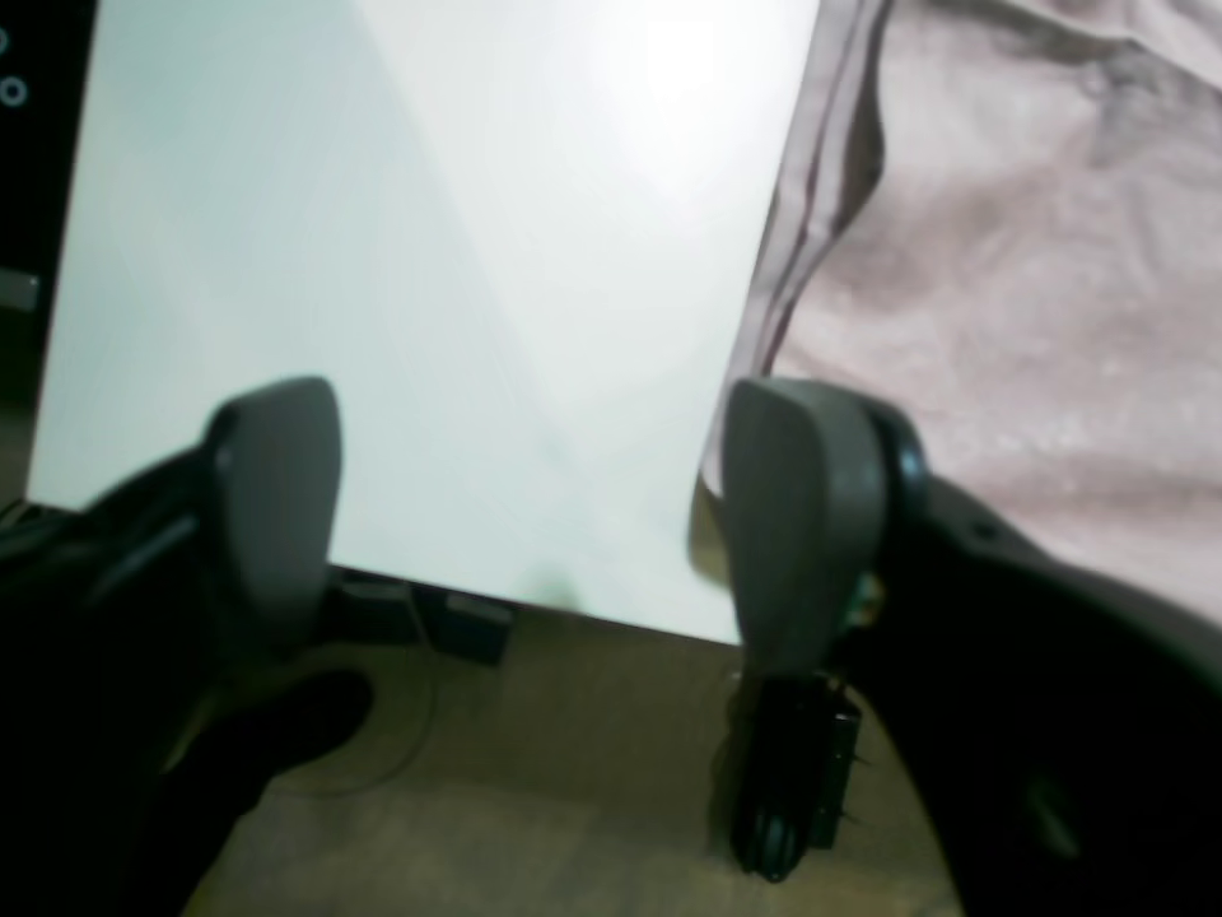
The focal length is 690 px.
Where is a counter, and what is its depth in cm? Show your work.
Position in the image: (476, 254)
Opposite edges: (65, 227), (740, 316)
Apparent size = sqrt((740 - 65)**2 + (316 - 227)**2) = 681 px
Actual size ~ 18.3 cm
Distance = focal length * actual size / apparent size = 690 * 18.3 / 681 = 18.5 cm
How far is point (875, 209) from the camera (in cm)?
18.6
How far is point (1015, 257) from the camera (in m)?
0.187
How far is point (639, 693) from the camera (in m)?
0.967
